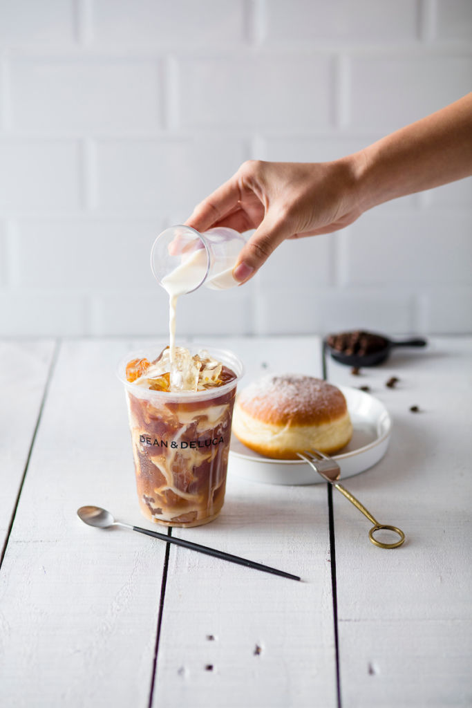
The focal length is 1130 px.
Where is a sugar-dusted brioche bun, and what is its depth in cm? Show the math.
Position in the image: (291, 416)
Endpoints: (233, 413), (350, 419)
Apparent span = sqrt((350 - 233)^2 + (419 - 413)^2) = 117 px
Real span: about 8.1 cm
Depth = focal length * real span / apparent span = 1130 * 8.1 / 117 = 78.2 cm
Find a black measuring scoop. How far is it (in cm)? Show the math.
Position in the image: (365, 347)
Endpoints: (325, 348), (426, 343)
Apparent span = sqrt((426 - 325)^2 + (348 - 343)^2) = 101 px
Real span: about 8.9 cm
Depth = focal length * real span / apparent span = 1130 * 8.9 / 101 = 99.6 cm
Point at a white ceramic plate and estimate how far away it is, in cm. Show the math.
Position in the image: (345, 458)
Endpoints: (229, 473), (390, 424)
Apparent span = sqrt((390 - 229)^2 + (473 - 424)^2) = 168 px
Real span: about 11.5 cm
Depth = focal length * real span / apparent span = 1130 * 11.5 / 168 = 77.4 cm
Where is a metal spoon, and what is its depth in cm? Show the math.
Position in the image: (109, 521)
Endpoints: (77, 510), (300, 579)
Apparent span = sqrt((300 - 77)^2 + (579 - 510)^2) = 233 px
Real span: about 14.8 cm
Depth = focal length * real span / apparent span = 1130 * 14.8 / 233 = 71.8 cm
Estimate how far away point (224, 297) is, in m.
1.11
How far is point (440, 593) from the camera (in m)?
0.65
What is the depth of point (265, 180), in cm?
79.2
